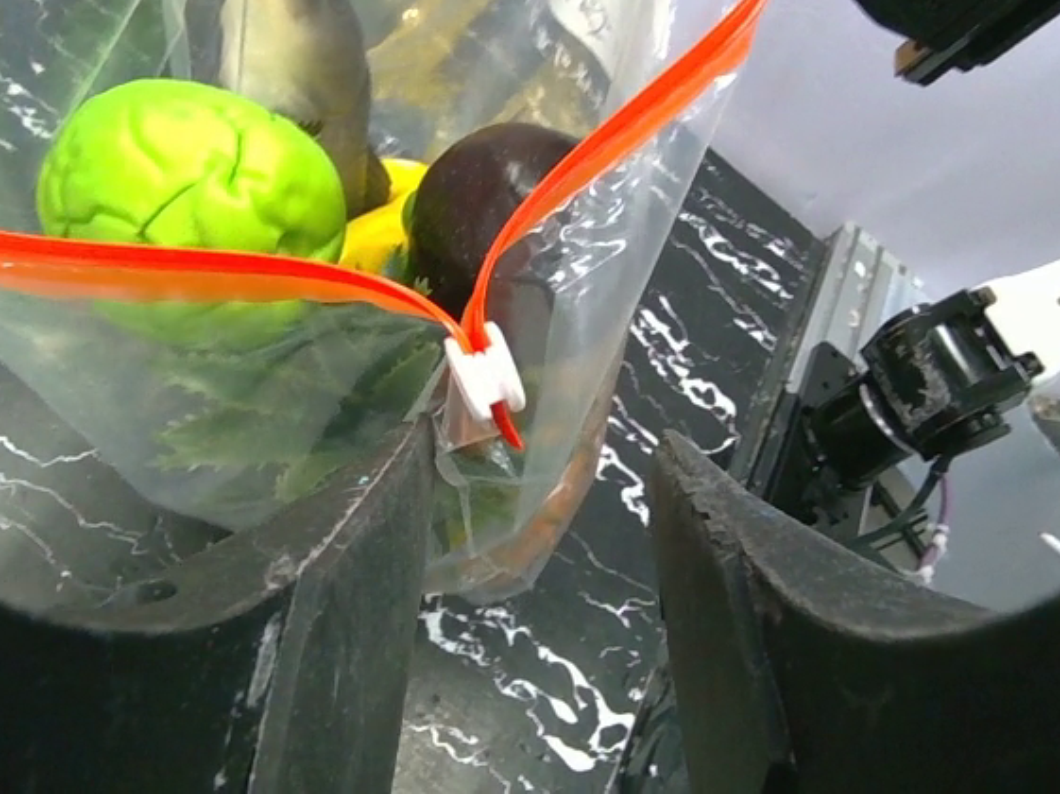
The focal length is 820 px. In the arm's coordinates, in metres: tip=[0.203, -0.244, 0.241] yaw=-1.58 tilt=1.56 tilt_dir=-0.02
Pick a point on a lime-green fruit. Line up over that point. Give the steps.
Lime-green fruit: at (176, 169)
Going straight down, the gripper lands at: (233, 734)
Offset right in the picture ≈ -0.077 m
Offset up in the picture ≈ 0.057 m
Picture right, in the arm's axes = (cos(yaw), sin(yaw)) = (cos(-1.58), sin(-1.58)) = (-0.009, -1.000)
Picture up, in the arm's axes = (-sin(yaw), cos(yaw)) = (1.000, -0.009)
Move = offset right × picture right + offset up × picture up = -0.077 × (-0.009, -1.000) + 0.057 × (1.000, -0.009) = (0.058, 0.076) m
Goal = tip + move = (0.203, -0.244) + (0.058, 0.076) = (0.261, -0.168) m
Length of the move = √(0.058² + 0.076²) = 0.096 m
Lined up already (within 0.02 m)? 0.096 ≥ 0.02, so no
